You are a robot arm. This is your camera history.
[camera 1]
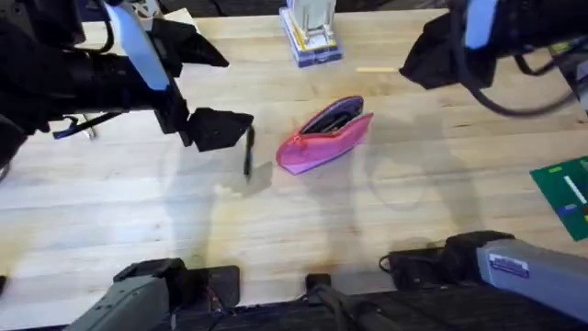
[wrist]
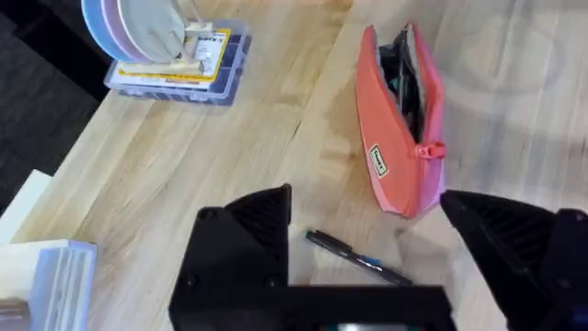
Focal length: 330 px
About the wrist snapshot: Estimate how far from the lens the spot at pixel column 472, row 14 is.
The camera is separated from the spot at pixel column 472, row 14 by 19.3 in.
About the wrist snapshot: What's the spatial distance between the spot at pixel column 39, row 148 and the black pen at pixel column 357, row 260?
The real-world distance between the spot at pixel column 39, row 148 and the black pen at pixel column 357, row 260 is approximately 69.9 in.
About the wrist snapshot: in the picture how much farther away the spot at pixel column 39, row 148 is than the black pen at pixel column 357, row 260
Measured from the camera, the spot at pixel column 39, row 148 sits behind the black pen at pixel column 357, row 260 by 47.9 in.
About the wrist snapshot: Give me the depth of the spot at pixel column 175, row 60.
In camera coordinates, the spot at pixel column 175, row 60 has a depth of 18.5 in.
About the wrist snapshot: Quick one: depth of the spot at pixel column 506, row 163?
The picture puts the spot at pixel column 506, row 163 at a depth of 15.9 in.
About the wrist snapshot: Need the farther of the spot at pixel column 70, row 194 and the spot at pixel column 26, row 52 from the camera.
Between the spot at pixel column 70, row 194 and the spot at pixel column 26, row 52, the object deeper in the scene is the spot at pixel column 26, row 52.
